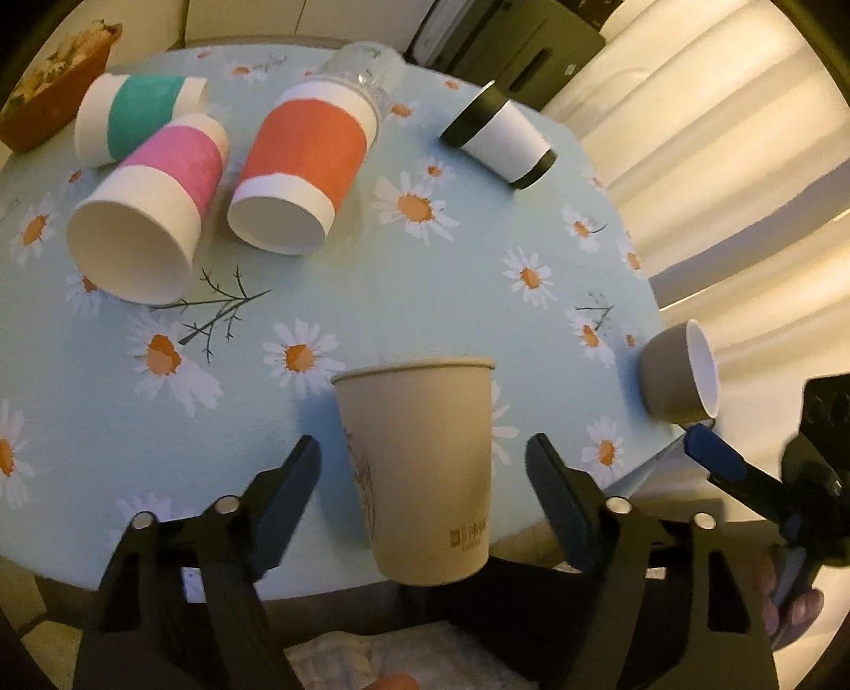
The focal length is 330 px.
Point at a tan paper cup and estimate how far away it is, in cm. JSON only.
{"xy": [417, 422], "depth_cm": 10.7}
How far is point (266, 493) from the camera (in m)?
0.07
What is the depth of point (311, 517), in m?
0.14
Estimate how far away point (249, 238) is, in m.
0.15
